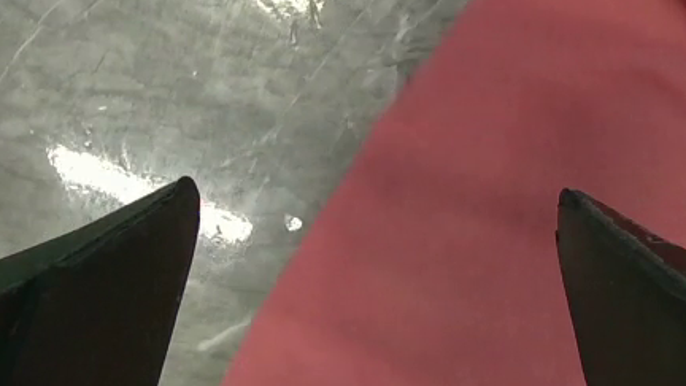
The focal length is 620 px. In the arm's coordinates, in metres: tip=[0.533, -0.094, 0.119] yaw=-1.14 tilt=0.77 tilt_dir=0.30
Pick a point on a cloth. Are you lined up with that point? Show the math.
Cloth: at (648, 62)
Where the gripper would land if it went straight down: (357, 141)
Gap right in the image ≈ 0.114 m
Gap up in the image ≈ 0.031 m
Image right, in the arm's axes = (cos(yaw), sin(yaw)) = (cos(-1.14), sin(-1.14)) = (0.418, -0.909)
Image up, in the arm's axes = (-sin(yaw), cos(yaw)) = (0.909, 0.418)
Move = gap right · image right + gap up · image up = 0.114 · (0.418, -0.909) + 0.031 · (0.909, 0.418) = (0.076, -0.091) m
New position = tip + move = (0.533, -0.094) + (0.076, -0.091) = (0.609, -0.185) m
Length of the move = √(0.076² + (-0.091)²) = 0.119 m
Lined up (within 0.02 m)? 0.119 ≥ 0.02, so no
